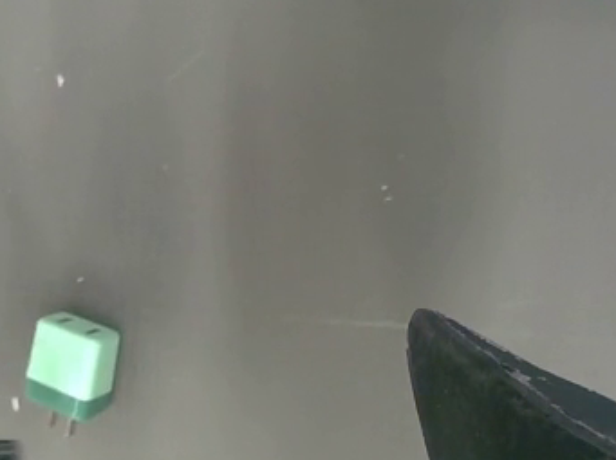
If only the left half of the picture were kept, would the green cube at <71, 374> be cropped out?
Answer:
no
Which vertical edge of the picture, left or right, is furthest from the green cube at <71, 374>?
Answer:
right
